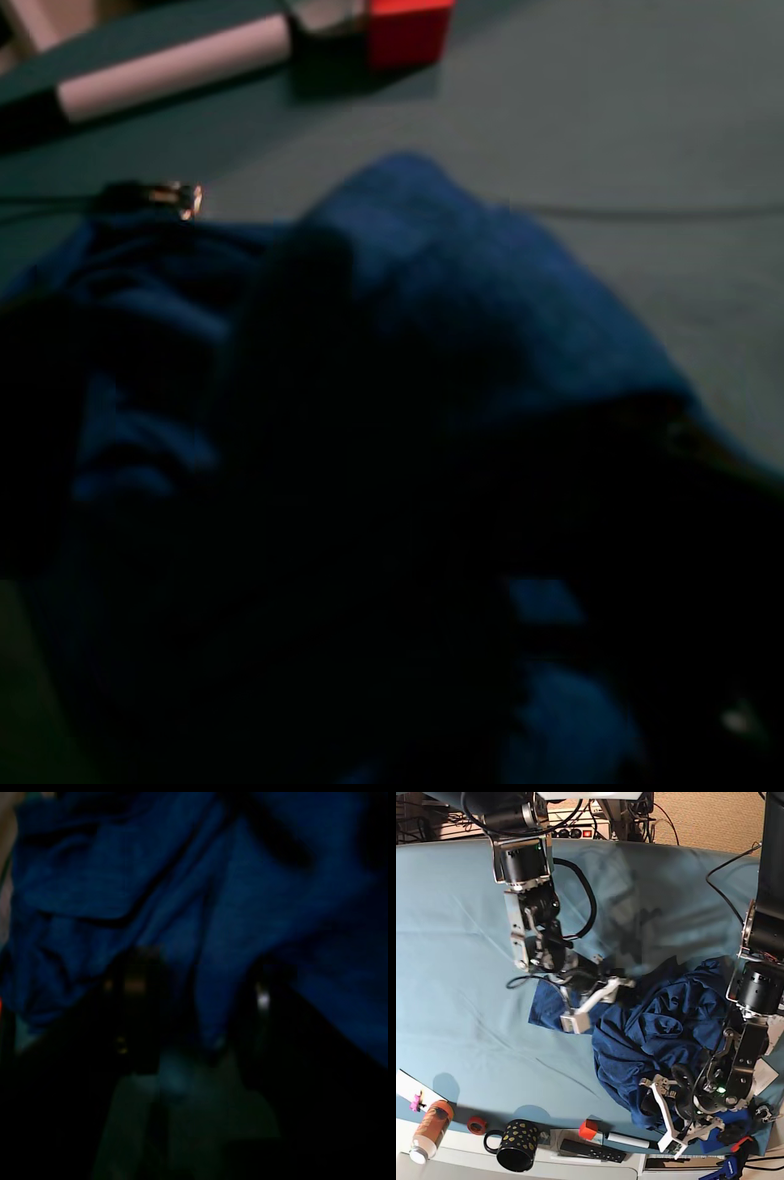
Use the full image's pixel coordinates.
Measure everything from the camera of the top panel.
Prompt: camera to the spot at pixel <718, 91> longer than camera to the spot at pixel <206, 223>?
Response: yep

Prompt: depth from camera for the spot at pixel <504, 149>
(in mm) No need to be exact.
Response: 280

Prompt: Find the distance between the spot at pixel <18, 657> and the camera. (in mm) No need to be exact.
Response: 216

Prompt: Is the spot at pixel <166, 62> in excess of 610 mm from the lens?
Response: nope

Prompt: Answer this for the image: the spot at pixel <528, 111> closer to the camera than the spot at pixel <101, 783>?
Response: nope

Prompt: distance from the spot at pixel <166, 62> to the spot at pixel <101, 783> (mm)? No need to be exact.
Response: 279

